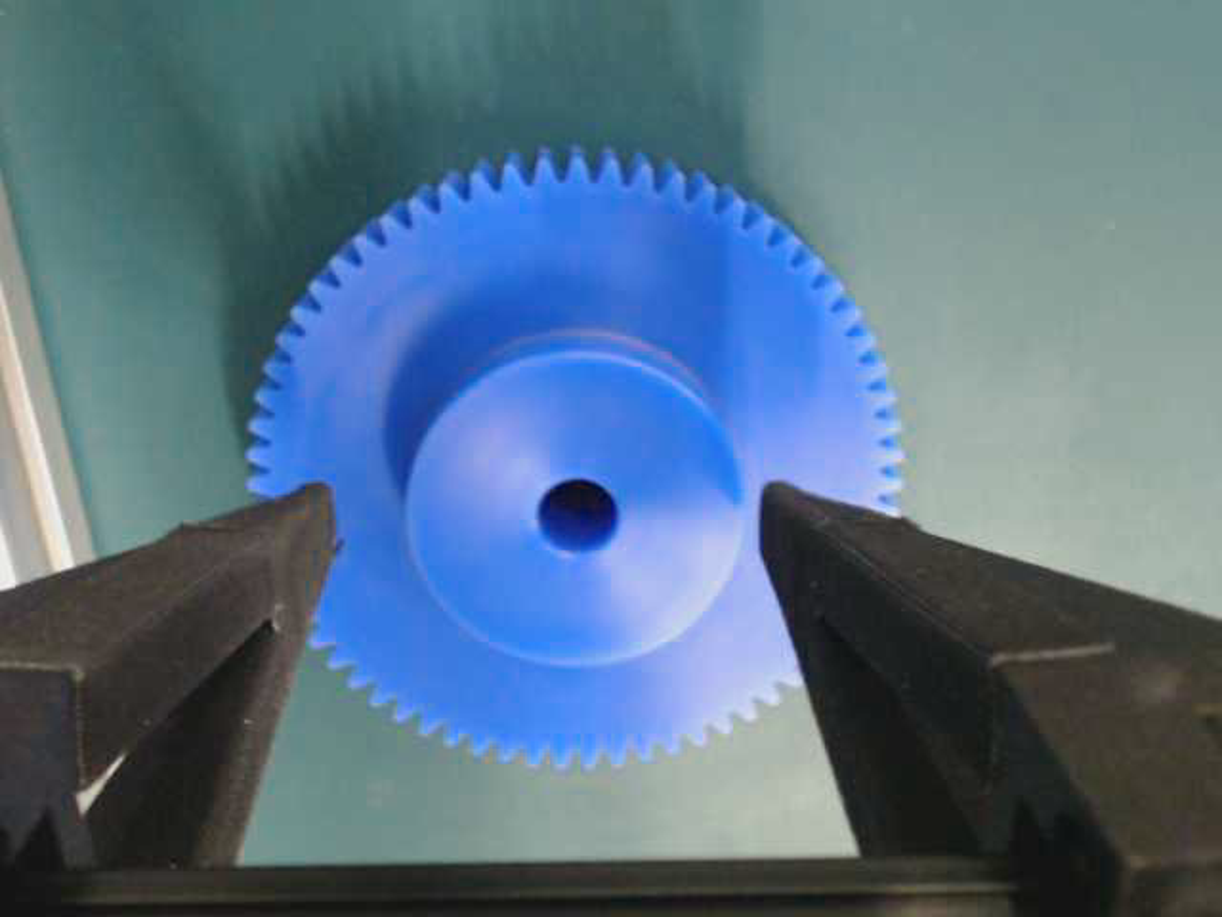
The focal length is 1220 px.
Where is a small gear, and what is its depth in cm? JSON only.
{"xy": [575, 449], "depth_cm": 17.8}
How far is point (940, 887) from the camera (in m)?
0.083
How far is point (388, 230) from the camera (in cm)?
17.7
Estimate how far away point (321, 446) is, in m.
0.187
